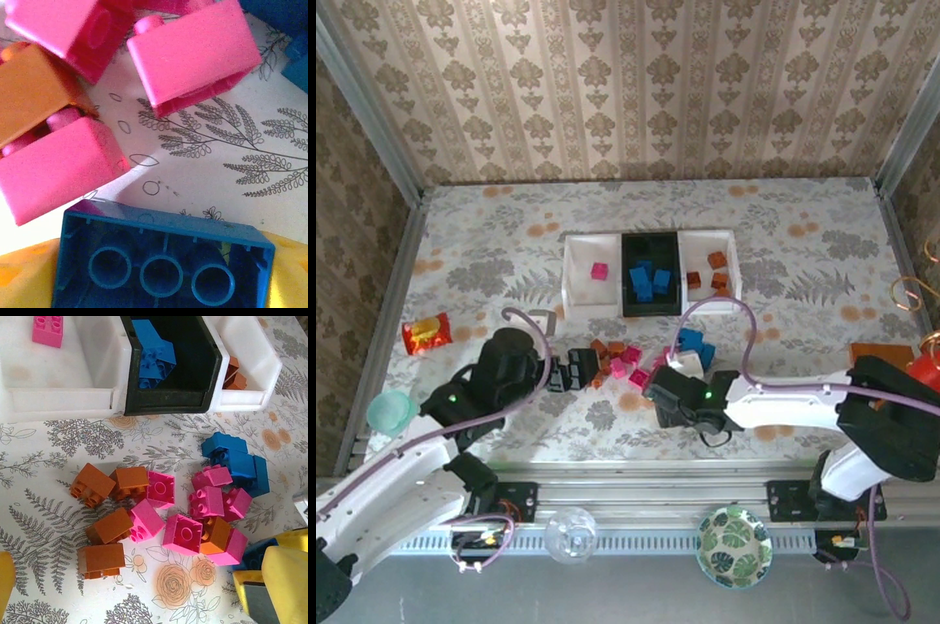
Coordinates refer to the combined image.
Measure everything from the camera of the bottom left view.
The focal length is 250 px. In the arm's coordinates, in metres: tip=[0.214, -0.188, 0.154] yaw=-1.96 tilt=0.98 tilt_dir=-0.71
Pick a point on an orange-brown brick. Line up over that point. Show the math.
Orange-brown brick: at (100, 560)
Going straight down, the gripper lands at: (67, 579)
Offset right in the image ≈ 0.018 m
Offset up in the image ≈ 0.013 m
Image right, in the arm's axes = (cos(yaw), sin(yaw)) = (cos(-1.96), sin(-1.96)) = (-0.379, -0.925)
Image up, in the arm's axes = (-sin(yaw), cos(yaw)) = (0.925, -0.379)
Move = offset right × image right + offset up × image up = 0.018 × (-0.379, -0.925) + 0.013 × (0.925, -0.379) = (0.005, -0.022) m
Target = tip + move = (0.214, -0.188) + (0.005, -0.022) = (0.219, -0.210) m
Length of the move = √(0.005² + (-0.022)²) = 0.023 m
Lined up to begin with (within 0.02 m)? 0.023 ≥ 0.02, so no
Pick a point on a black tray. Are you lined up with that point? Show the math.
Black tray: at (165, 402)
Going straight down, the gripper lands at: (67, 579)
Offset right in the image ≈ 0.083 m
Offset up in the image ≈ 0.181 m
Image right, in the arm's axes = (cos(yaw), sin(yaw)) = (cos(-1.96), sin(-1.96)) = (-0.379, -0.925)
Image up, in the arm's axes = (-sin(yaw), cos(yaw)) = (0.925, -0.379)
Move = offset right × image right + offset up × image up = 0.083 × (-0.379, -0.925) + 0.181 × (0.925, -0.379) = (0.136, -0.145) m
Target = tip + move = (0.214, -0.188) + (0.136, -0.145) = (0.350, -0.333) m
Length of the move = √(0.136² + (-0.145)²) = 0.199 m
Lined up (within 0.02 m)? 0.199 ≥ 0.02, so no
